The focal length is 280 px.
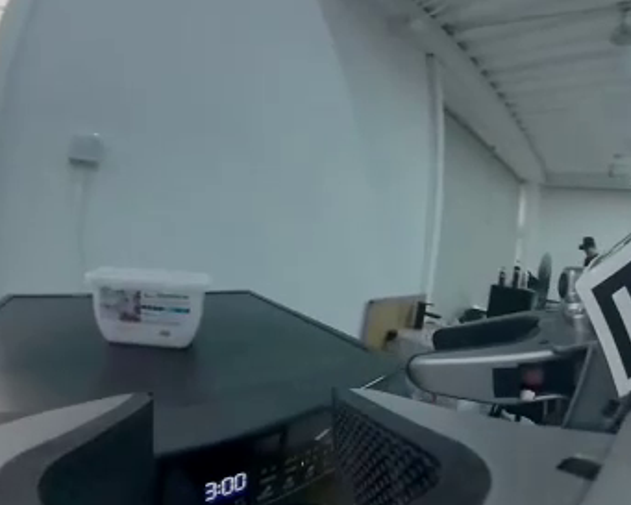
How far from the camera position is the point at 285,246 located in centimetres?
115.3

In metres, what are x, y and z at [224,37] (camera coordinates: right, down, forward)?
(-0.306, -0.835, 0.881)

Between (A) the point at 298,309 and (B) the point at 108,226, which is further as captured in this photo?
(A) the point at 298,309

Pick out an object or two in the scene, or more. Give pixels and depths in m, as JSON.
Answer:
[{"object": "lit display", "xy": [224, 487], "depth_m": 0.186}]

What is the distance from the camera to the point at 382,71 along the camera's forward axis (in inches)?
57.57

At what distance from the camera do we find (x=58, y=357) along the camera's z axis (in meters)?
0.231

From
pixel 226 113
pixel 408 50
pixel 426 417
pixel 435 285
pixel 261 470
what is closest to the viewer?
pixel 426 417

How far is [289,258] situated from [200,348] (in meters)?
0.829

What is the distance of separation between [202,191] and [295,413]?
84.1 cm

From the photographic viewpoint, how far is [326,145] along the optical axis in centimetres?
123.8

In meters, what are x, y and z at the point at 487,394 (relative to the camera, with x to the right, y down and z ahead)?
(0.109, 0.085, 0.155)

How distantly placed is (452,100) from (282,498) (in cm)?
263.4

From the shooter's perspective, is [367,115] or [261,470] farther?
[367,115]

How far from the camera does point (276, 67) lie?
1.037 meters

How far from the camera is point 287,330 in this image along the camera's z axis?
481 mm

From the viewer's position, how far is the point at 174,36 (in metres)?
0.762

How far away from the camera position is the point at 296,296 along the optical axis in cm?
122.2

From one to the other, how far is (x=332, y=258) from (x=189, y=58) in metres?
1.022
